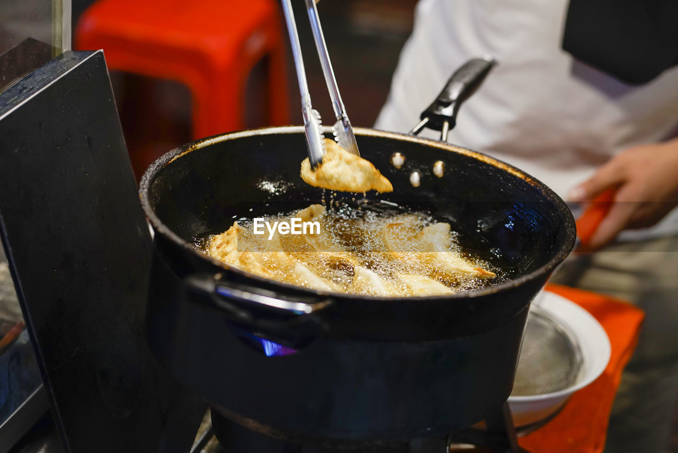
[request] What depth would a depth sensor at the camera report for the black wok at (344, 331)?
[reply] 61.2 cm
